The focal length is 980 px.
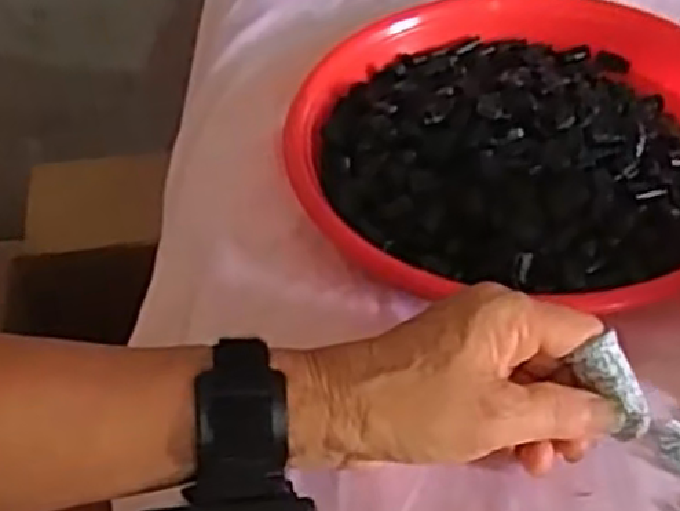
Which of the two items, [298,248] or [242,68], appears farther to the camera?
[242,68]

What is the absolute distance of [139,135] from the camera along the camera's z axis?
3.621 feet

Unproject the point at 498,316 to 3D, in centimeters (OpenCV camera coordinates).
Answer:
(6.3, 2.4, 39.7)

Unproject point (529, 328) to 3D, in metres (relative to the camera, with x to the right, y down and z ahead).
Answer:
(0.076, 0.029, 0.399)

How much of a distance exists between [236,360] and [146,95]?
0.736m

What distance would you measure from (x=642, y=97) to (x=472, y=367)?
27.1 cm

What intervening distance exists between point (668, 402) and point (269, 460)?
184 millimetres

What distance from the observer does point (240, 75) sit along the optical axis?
61.5cm

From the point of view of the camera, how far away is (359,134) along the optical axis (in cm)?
53.7

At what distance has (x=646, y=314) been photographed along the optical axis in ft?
1.497

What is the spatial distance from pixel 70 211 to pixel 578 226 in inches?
22.79

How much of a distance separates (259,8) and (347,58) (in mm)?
101

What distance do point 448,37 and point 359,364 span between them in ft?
0.986

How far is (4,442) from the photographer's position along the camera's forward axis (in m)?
0.361

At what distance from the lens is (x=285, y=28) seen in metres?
0.638

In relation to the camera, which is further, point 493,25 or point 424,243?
point 493,25

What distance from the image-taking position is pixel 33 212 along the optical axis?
3.026 ft

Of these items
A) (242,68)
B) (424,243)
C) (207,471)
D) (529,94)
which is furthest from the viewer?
(242,68)

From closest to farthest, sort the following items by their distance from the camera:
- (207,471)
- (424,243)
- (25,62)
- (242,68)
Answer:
(207,471) → (424,243) → (242,68) → (25,62)

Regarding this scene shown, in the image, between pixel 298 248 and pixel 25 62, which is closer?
pixel 298 248

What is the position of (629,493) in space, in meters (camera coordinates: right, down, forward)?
(0.121, 0.100, 0.414)

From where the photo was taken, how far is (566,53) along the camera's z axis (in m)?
0.613

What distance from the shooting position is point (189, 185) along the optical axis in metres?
0.569
